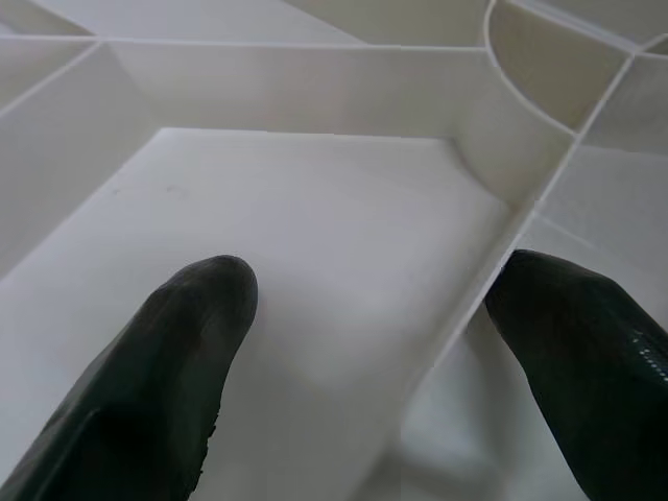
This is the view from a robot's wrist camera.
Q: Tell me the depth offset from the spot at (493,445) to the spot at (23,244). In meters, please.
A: 0.036 m farther.
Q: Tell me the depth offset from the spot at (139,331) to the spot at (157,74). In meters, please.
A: 0.073 m farther.
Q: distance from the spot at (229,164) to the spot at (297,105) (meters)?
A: 0.029 m or so.
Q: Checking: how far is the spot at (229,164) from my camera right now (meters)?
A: That's 0.138 m.
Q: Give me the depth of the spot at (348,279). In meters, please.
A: Approximately 0.110 m.
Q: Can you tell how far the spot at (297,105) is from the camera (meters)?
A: I'd say 0.134 m.
